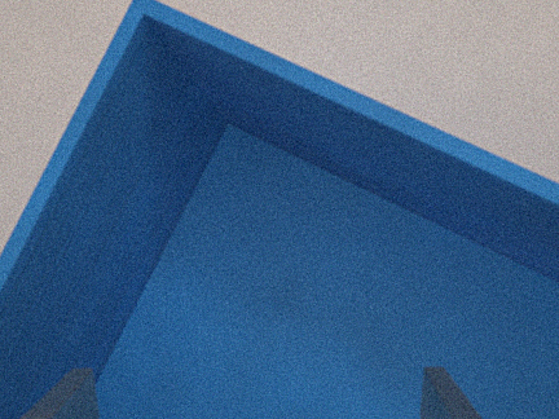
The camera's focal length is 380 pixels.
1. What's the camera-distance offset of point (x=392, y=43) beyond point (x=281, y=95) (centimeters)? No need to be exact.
approx. 7 centimeters
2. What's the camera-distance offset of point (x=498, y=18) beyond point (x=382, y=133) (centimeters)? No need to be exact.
approx. 8 centimeters
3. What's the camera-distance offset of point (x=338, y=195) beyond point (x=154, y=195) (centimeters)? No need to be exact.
approx. 3 centimeters
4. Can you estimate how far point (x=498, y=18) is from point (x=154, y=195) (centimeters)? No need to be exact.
approx. 16 centimeters
